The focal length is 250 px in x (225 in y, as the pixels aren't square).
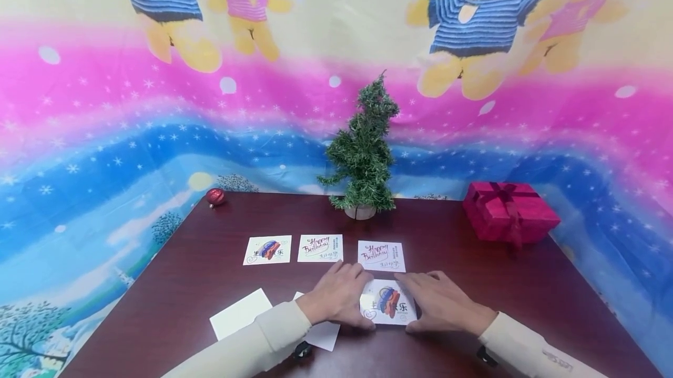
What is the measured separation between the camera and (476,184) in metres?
0.682

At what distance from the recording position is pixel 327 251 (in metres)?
0.612

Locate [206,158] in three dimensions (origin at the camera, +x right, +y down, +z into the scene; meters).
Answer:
(-0.375, -0.100, 0.735)

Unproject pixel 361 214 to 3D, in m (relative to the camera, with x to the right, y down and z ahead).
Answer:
(0.079, 0.078, 0.684)

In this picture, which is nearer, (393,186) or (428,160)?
(428,160)

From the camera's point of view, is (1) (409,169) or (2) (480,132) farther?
(1) (409,169)

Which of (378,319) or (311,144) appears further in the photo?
(311,144)

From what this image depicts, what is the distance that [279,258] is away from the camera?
59.9 cm

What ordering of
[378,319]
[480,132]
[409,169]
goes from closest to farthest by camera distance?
1. [378,319]
2. [480,132]
3. [409,169]

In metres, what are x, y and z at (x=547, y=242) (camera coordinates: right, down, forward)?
(0.553, 0.153, 0.635)

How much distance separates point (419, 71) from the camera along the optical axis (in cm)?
53.2

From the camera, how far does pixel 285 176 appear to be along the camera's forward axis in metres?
0.743

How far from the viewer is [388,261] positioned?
0.590 meters

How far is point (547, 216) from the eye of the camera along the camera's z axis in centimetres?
57.3

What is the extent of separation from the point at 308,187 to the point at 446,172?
0.418 m

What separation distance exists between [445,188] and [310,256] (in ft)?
1.530

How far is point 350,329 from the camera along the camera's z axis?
1.510ft

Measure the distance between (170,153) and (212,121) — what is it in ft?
0.534

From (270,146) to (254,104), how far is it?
129 mm

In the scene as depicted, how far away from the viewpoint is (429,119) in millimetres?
577

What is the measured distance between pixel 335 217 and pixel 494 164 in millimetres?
471

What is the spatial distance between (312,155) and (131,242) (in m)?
0.489

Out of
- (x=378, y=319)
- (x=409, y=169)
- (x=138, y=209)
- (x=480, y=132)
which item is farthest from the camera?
(x=409, y=169)
